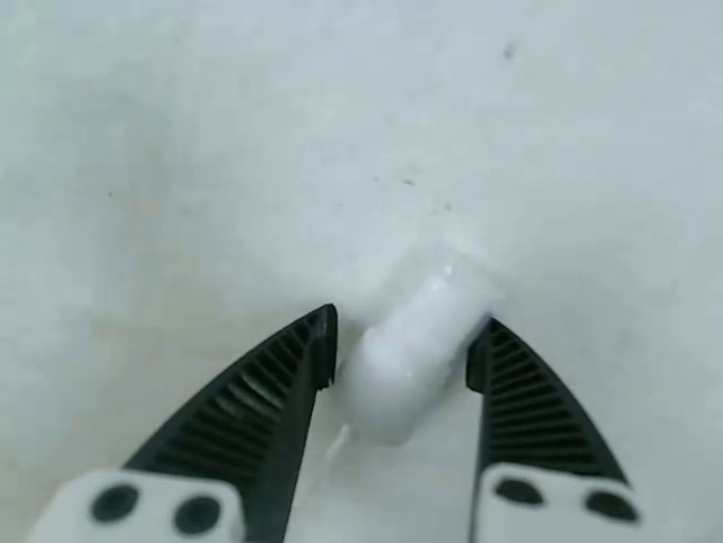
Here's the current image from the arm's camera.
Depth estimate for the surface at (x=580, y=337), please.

approx. 13.2 centimeters

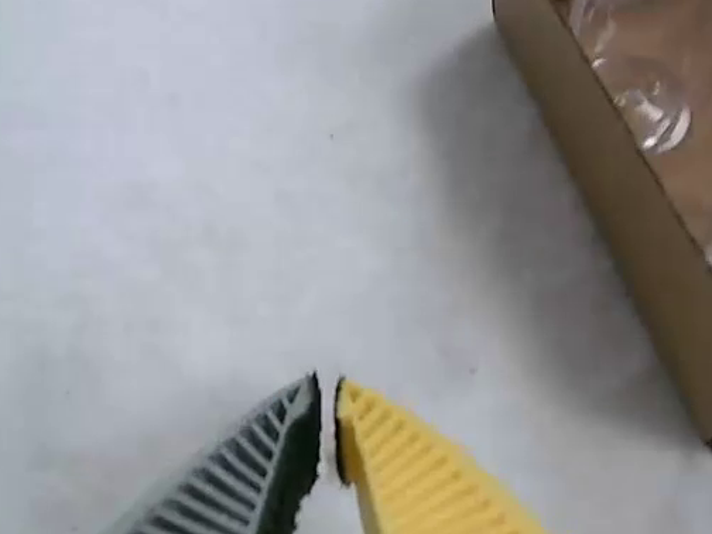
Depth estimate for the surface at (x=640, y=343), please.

approx. 16.5 centimeters

